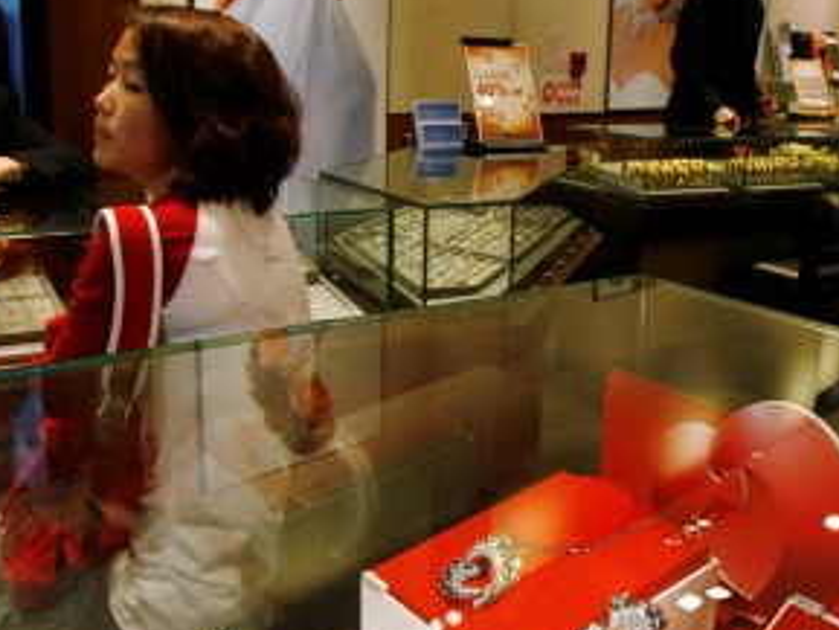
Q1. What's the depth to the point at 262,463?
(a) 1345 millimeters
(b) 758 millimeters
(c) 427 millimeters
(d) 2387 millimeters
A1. (b) 758 millimeters

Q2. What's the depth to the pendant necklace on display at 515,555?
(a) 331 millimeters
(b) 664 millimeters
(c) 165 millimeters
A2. (b) 664 millimeters

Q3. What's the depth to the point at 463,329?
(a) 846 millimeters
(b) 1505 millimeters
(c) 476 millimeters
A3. (a) 846 millimeters

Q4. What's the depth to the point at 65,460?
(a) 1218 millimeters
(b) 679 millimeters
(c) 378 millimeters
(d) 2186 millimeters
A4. (b) 679 millimeters

